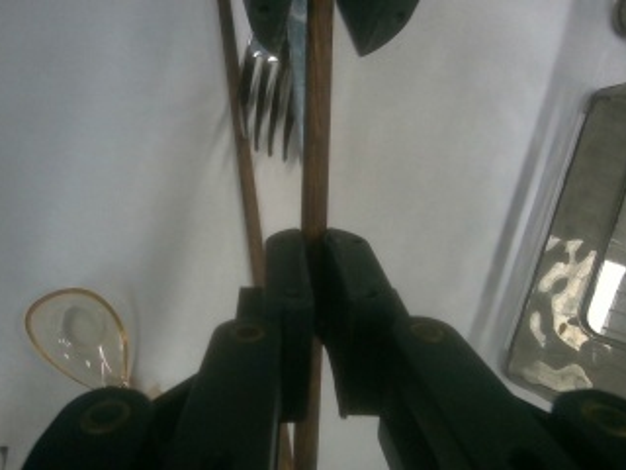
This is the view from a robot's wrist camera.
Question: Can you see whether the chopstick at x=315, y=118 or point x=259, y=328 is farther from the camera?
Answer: the chopstick at x=315, y=118

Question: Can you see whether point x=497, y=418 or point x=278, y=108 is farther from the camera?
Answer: point x=278, y=108

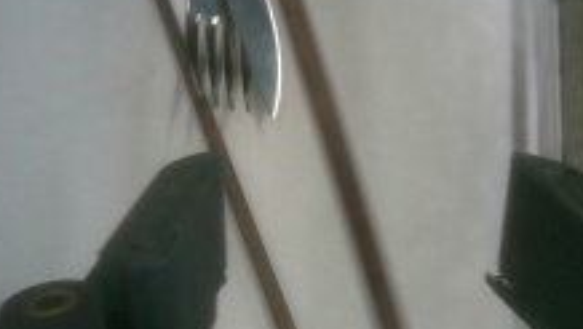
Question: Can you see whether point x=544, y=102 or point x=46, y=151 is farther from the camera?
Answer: point x=544, y=102

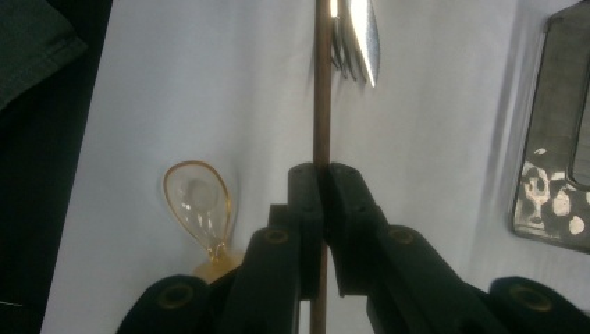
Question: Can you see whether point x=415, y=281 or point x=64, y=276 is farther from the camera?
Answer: point x=64, y=276

